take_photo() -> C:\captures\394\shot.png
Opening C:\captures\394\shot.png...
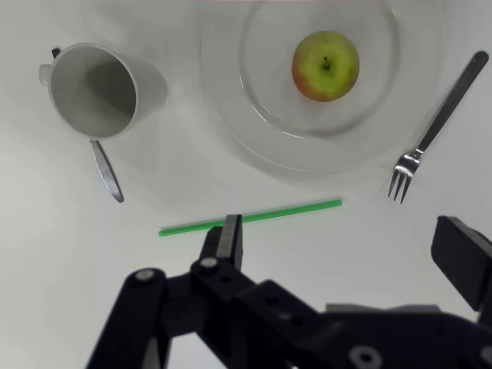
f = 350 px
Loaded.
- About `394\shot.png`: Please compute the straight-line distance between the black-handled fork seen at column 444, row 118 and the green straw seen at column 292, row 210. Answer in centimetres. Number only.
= 21.1
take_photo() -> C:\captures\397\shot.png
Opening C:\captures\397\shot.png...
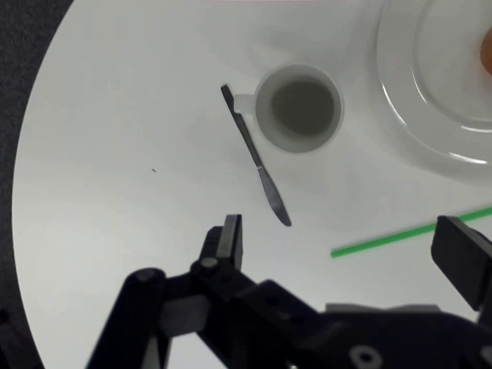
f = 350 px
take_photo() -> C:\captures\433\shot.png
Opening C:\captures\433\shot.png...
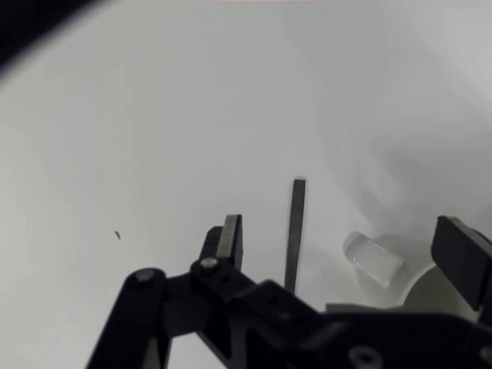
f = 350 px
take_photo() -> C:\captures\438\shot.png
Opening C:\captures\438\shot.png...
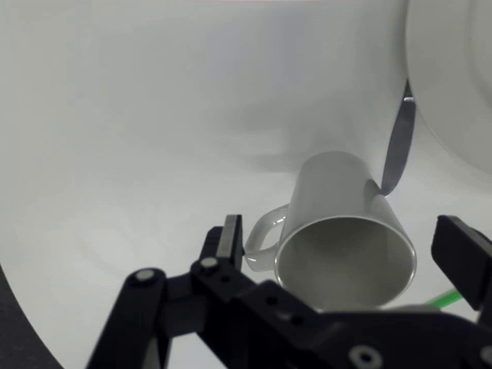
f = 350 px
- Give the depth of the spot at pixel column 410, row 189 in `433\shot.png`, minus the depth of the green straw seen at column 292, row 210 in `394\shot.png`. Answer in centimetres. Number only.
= -16.5
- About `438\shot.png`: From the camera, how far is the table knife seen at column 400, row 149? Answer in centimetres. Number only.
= 28.2
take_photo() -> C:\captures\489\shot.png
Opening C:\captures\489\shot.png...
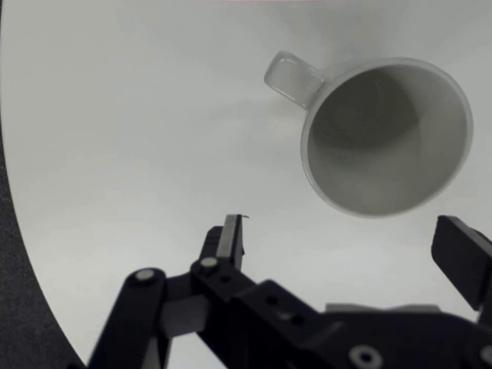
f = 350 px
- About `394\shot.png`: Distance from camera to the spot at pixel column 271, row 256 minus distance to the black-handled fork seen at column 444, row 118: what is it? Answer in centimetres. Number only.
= 9.4
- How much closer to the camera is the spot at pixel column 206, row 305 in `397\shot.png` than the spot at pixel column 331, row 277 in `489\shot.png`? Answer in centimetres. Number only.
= 24.2
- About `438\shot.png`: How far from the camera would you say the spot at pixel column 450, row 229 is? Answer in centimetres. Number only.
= 14.2
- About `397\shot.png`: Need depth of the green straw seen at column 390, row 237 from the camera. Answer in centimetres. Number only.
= 44.0
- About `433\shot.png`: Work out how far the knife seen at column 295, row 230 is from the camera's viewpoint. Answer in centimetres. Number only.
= 29.6
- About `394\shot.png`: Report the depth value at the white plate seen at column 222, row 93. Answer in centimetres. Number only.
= 40.1
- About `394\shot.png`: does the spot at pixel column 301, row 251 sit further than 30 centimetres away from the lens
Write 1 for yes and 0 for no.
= 1
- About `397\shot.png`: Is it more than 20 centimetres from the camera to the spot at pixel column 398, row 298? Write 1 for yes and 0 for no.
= 1
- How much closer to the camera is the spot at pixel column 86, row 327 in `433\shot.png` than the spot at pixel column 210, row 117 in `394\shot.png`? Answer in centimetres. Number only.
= 13.4
